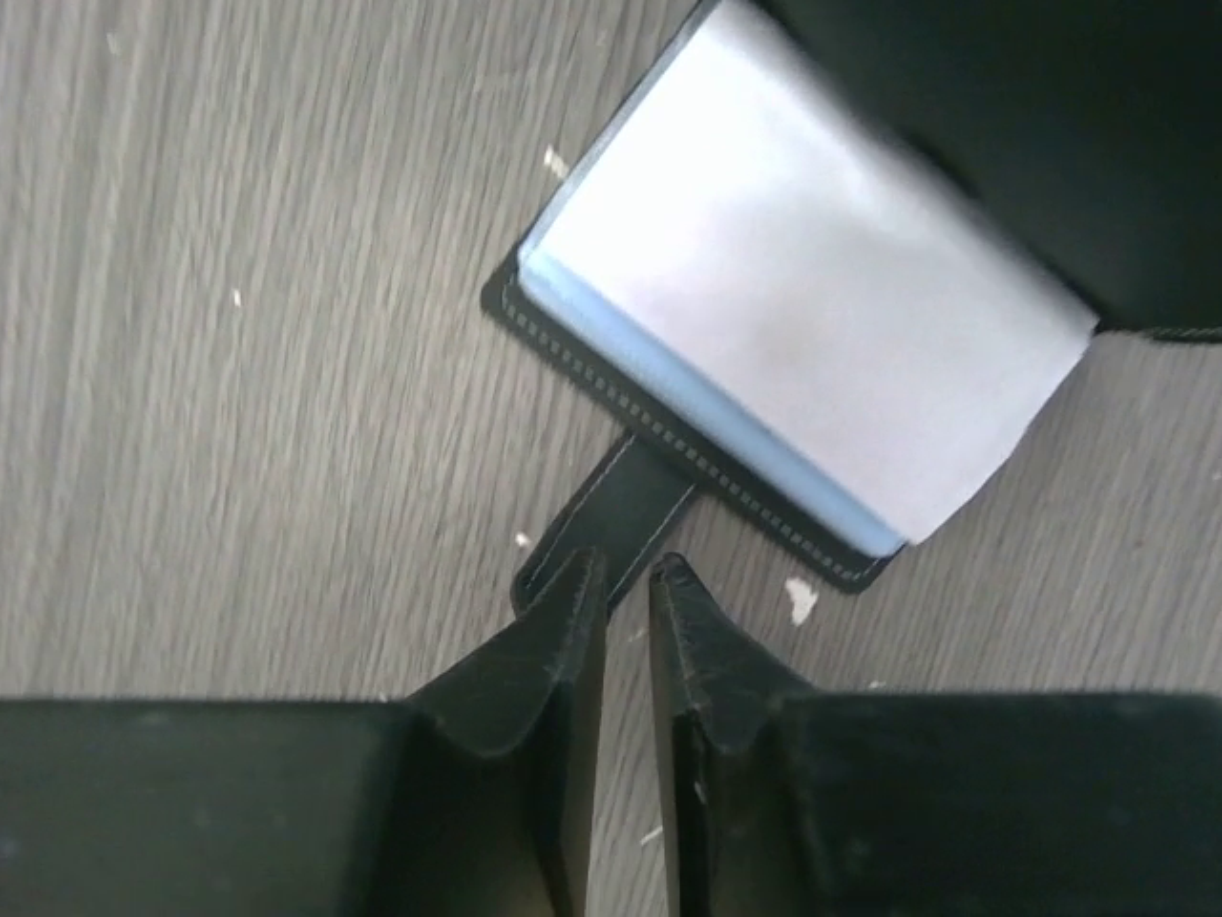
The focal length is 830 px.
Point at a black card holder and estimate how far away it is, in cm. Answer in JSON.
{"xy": [1158, 134], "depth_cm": 10.5}
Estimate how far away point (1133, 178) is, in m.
0.12
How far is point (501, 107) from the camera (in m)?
0.16
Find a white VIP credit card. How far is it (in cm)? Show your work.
Location: (758, 256)
Edges: (612, 130), (1014, 445)
Apparent span = √((1014 - 612)² + (445 - 130)²) = 511 px
Actual span ≈ 9.4 cm
Depth = focal length × actual span / apparent span = 830 × 9.4 / 511 = 15.3 cm
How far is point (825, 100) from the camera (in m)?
0.14
